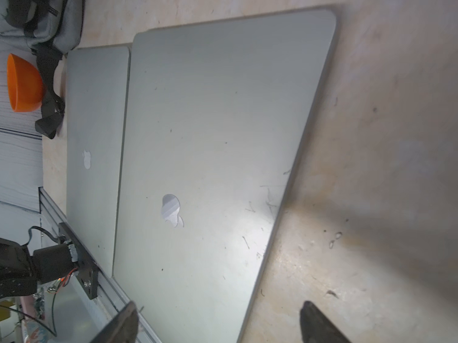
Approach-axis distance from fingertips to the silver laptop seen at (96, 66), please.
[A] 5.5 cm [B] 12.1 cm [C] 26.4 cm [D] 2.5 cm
C
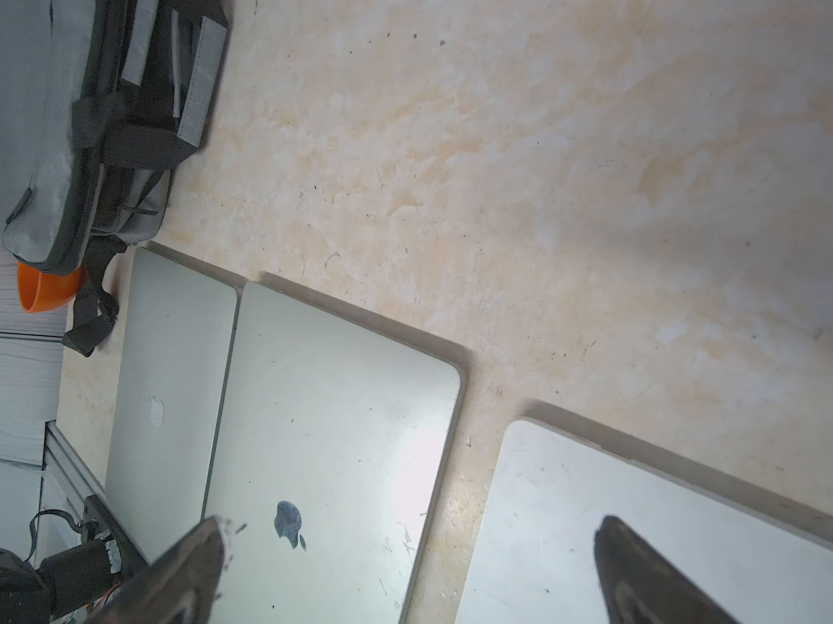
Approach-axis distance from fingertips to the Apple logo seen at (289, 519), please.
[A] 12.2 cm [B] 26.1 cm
A
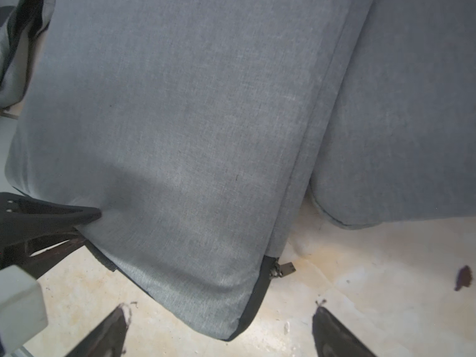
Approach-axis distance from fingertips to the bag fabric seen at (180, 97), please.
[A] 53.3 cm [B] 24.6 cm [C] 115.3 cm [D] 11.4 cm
D
